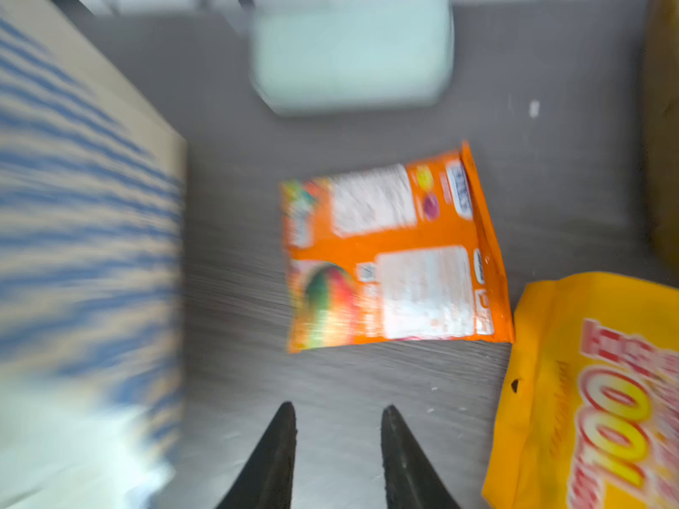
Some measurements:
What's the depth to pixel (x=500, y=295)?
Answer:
It's 7.7 in away.
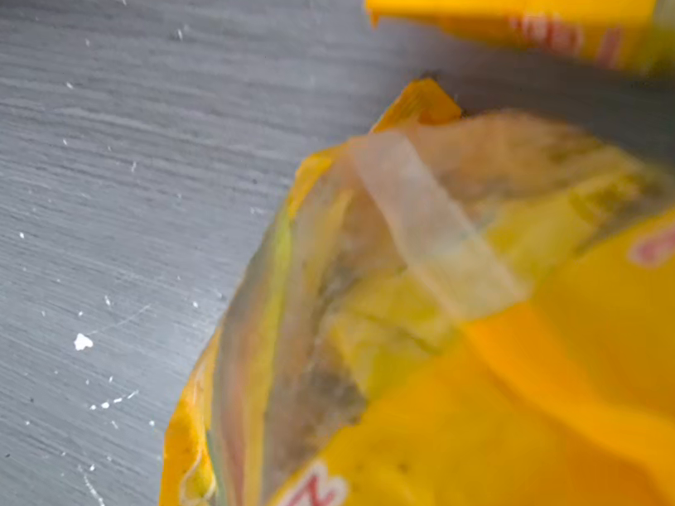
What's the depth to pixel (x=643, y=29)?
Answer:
It's 3.5 in away.
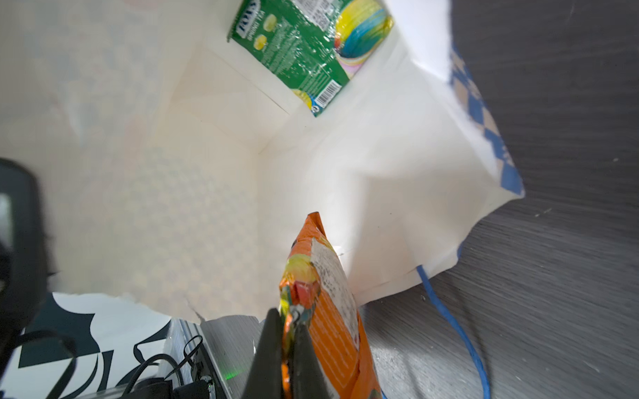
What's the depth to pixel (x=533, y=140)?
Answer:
It's 7.0 in away.
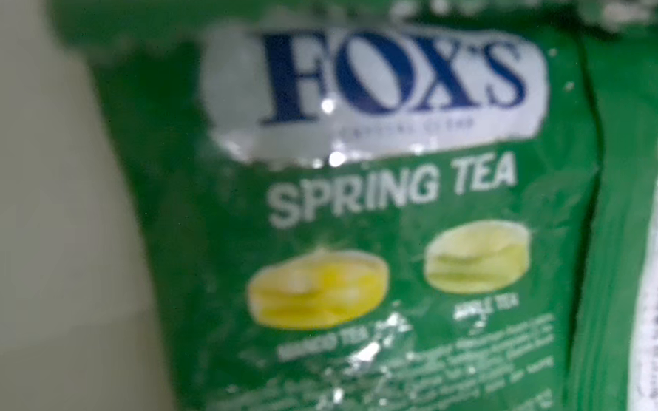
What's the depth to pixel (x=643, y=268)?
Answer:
It's 2.8 in away.
